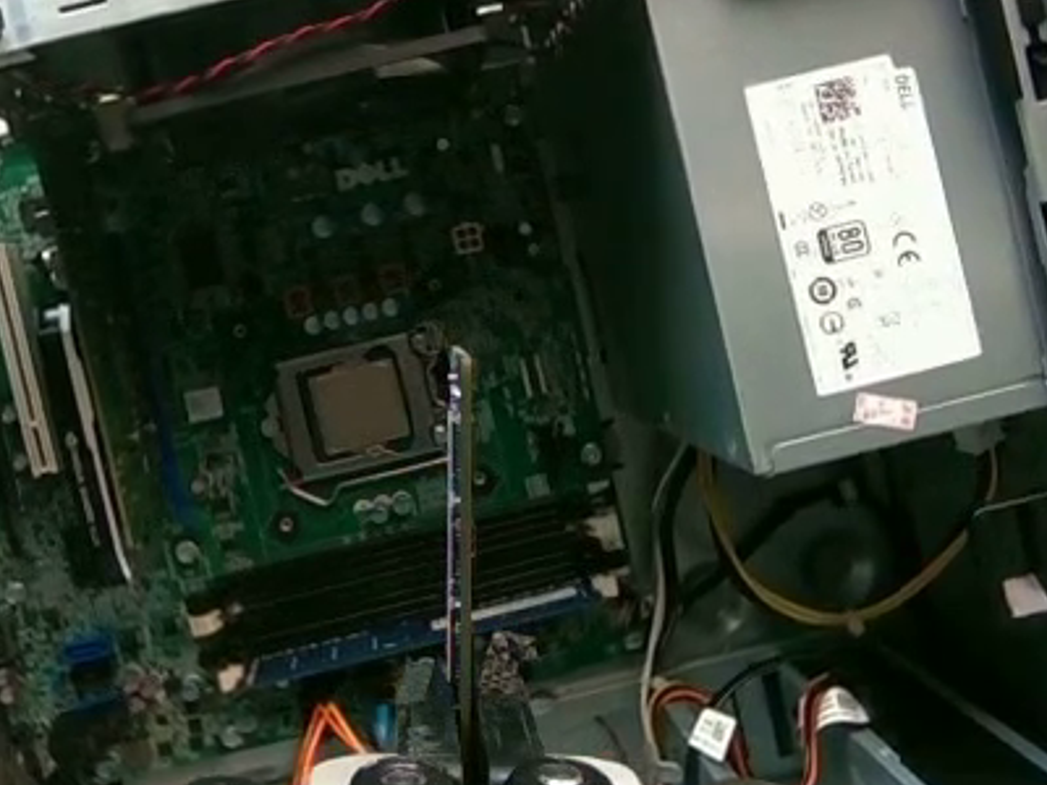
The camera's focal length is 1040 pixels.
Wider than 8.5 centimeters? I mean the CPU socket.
No.
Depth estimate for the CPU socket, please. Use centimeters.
38.6
